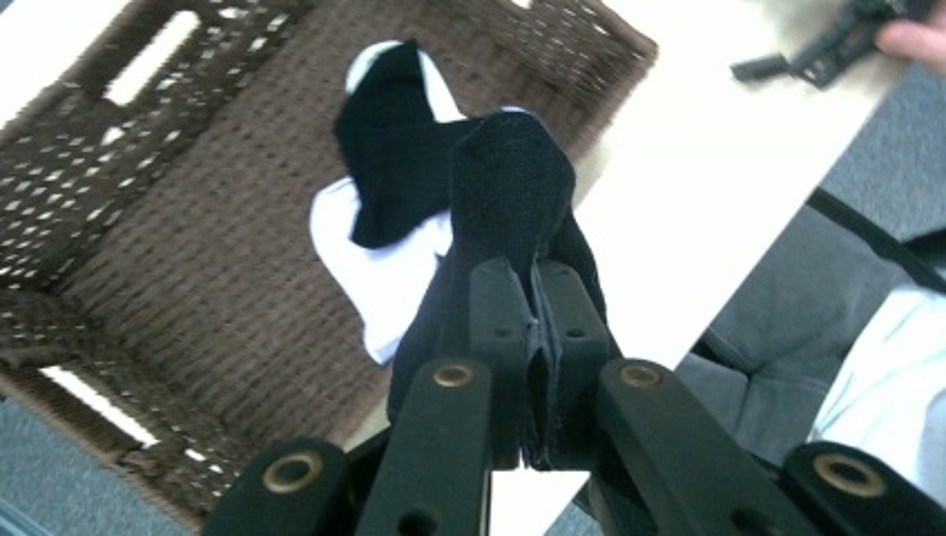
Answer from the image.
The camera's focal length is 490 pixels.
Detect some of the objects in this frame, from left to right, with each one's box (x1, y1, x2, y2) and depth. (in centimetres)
- brown wicker basket: [0, 0, 656, 527], 37.6 cm
- white sock: [310, 40, 464, 364], 37.9 cm

